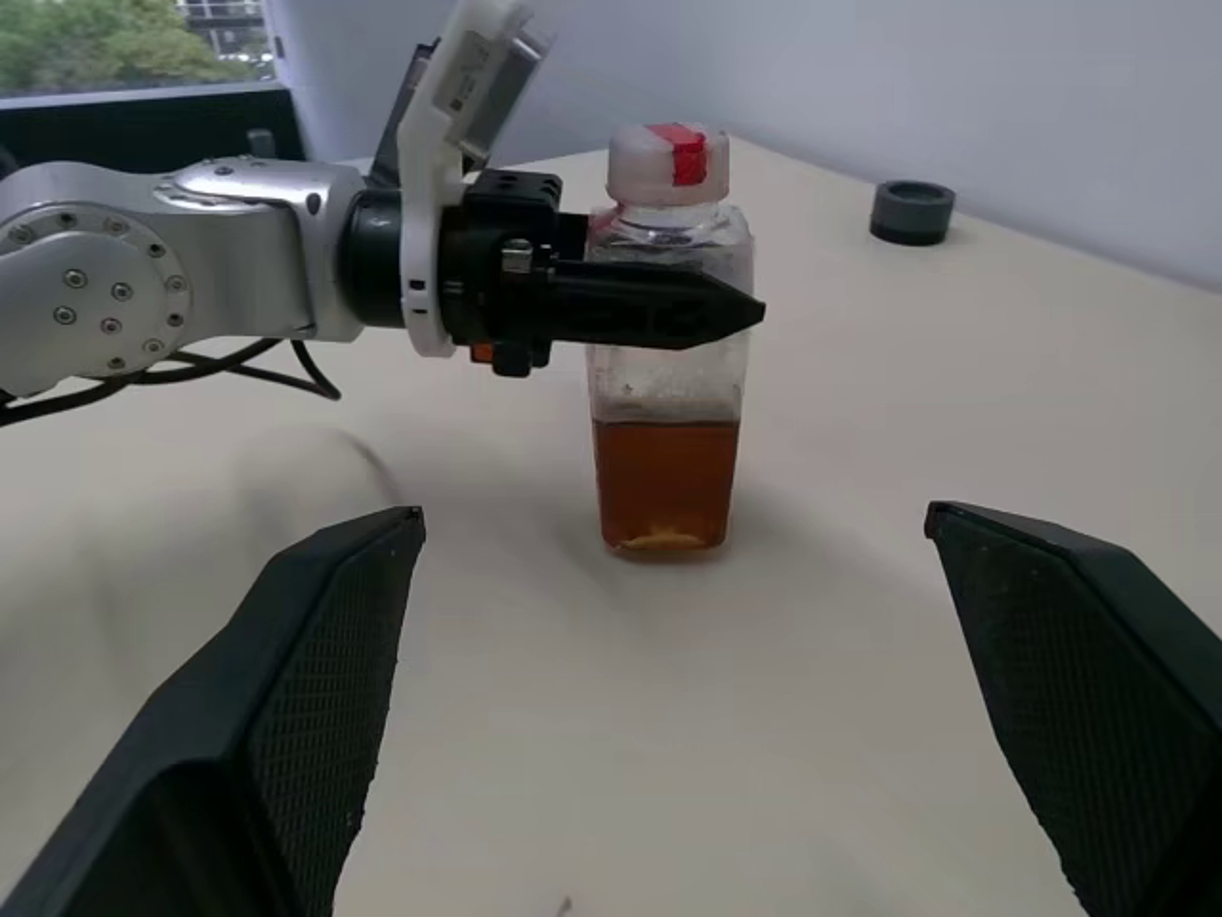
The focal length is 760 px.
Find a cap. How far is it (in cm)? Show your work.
Location: (663, 163)
Endpoints: (610, 164), (728, 164)
Span in the image = 728 − 610 = 118 px
Actual span ≈ 3.7 cm
Distance = focal length × actual span ÷ span in the image = 760 × 3.7 ÷ 118 = 23.8 cm
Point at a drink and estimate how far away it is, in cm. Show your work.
Location: (663, 472)
Endpoints: (598, 485), (732, 485)
Span in the image = 732 − 598 = 134 px
Actual span ≈ 5.2 cm
Distance = focal length × actual span ÷ span in the image = 760 × 5.2 ÷ 134 = 29.5 cm
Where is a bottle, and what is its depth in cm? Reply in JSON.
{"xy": [663, 409], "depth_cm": 26.6}
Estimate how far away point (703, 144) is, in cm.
22.9
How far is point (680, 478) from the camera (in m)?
0.285
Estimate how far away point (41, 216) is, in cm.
21.7
